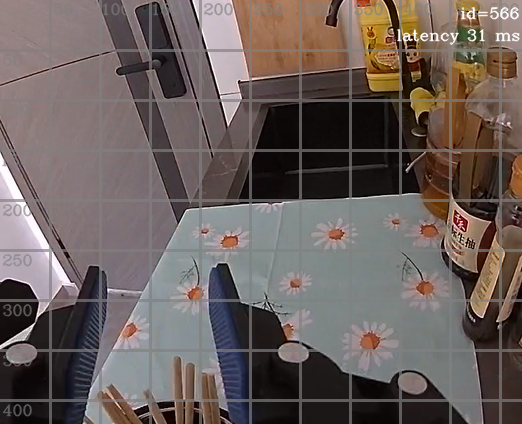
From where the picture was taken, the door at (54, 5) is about 982 millimeters away.
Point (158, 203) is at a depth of 1397 millimeters.
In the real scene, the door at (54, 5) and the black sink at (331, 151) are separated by 909 millimeters, point to point.
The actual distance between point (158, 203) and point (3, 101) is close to 695 millimeters.
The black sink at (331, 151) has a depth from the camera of 1026 millimeters.
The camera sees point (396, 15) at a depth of 740 millimeters.
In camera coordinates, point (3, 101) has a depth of 1211 millimeters.
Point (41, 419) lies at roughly 64 millimeters from the camera.
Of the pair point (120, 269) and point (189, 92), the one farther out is point (120, 269).
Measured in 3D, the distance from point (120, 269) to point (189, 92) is 906 millimeters.
